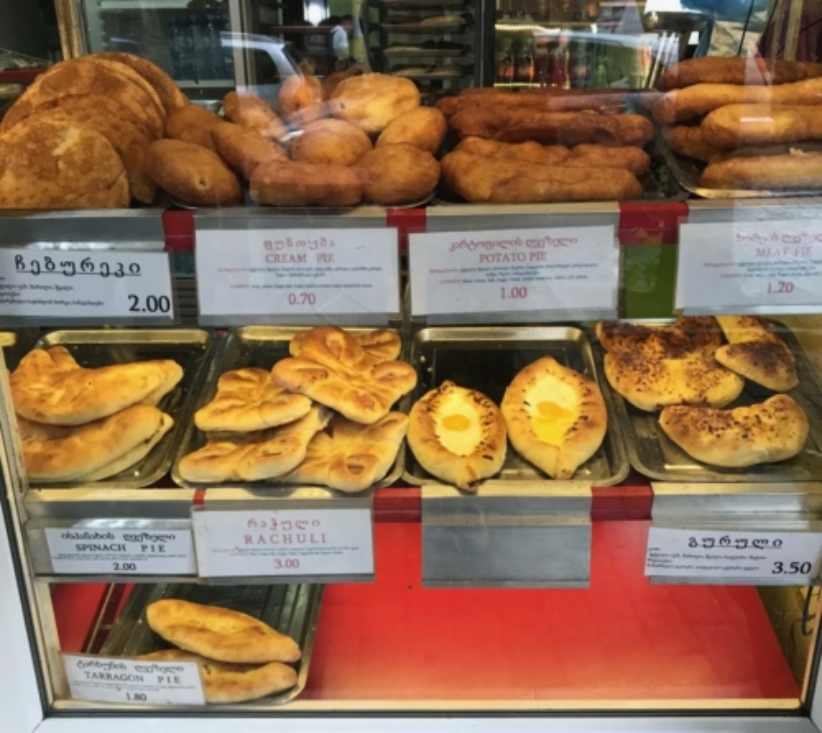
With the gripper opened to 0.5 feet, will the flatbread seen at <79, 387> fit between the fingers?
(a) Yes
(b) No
a
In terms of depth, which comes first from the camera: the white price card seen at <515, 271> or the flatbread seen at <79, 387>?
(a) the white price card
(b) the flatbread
a
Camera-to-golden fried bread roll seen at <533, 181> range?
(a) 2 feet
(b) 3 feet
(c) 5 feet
c
